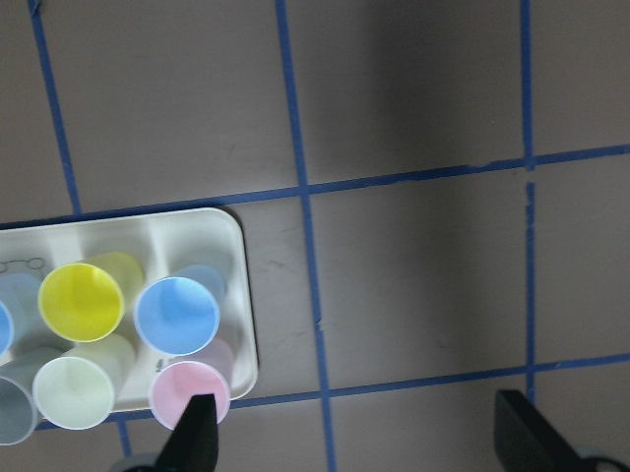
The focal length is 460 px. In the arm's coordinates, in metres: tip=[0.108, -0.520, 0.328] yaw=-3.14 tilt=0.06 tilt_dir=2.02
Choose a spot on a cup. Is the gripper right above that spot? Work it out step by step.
Cup: at (86, 295)
Where the gripper would land: (323, 238)
Error right in the picture ≈ -0.225 m
Error up in the picture ≈ -0.038 m
Picture right, in the arm's axes = (cos(yaw), sin(yaw)) = (cos(-3.14), sin(-3.14)) = (-1.000, -0.002)
Picture up, in the arm's axes = (-sin(yaw), cos(yaw)) = (0.002, -1.000)
Move = error right × picture right + error up × picture up = -0.225 × (-1.000, -0.002) + (-0.038) × (0.002, -1.000) = (0.225, 0.038) m
Target = tip + move = (0.108, -0.520) + (0.225, 0.038) = (0.333, -0.482) m
Length of the move = √(0.225² + 0.038²) = 0.228 m
Lined up (within 0.02 m)? 0.228 ≥ 0.02, so no
